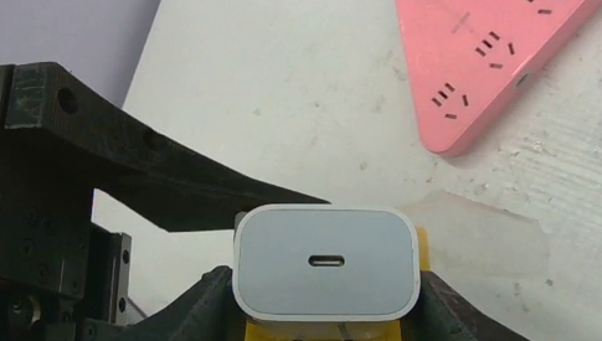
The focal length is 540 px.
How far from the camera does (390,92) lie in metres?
0.426

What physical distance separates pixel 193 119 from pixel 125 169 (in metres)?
0.414

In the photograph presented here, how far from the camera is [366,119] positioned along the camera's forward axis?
43.5 cm

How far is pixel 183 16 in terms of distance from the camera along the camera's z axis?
62.8 centimetres

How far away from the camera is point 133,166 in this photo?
176 mm

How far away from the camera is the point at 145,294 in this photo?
58.2 centimetres

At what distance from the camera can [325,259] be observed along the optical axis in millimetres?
123

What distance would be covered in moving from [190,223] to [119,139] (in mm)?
59

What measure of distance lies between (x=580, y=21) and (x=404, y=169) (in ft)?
0.498

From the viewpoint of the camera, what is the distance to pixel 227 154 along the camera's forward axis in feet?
1.761

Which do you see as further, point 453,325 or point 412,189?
point 412,189

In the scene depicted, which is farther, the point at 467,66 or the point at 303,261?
the point at 467,66

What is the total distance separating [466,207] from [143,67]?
447mm

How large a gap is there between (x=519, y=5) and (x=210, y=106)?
329mm

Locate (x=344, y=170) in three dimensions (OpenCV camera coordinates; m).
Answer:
(0.036, 0.001, 0.441)

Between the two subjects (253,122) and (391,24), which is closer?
(391,24)

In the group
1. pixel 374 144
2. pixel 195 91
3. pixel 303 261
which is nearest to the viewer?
pixel 303 261

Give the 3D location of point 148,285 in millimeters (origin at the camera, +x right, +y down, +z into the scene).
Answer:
(-163, 124, 580)

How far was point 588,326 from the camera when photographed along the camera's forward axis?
0.301 meters

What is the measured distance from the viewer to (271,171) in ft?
1.620

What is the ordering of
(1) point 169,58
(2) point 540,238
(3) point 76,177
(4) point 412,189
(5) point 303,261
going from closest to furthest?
(5) point 303,261 < (3) point 76,177 < (2) point 540,238 < (4) point 412,189 < (1) point 169,58

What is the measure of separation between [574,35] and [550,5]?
0.107ft

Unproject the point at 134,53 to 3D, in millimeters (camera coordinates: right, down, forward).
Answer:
(-206, -144, 696)
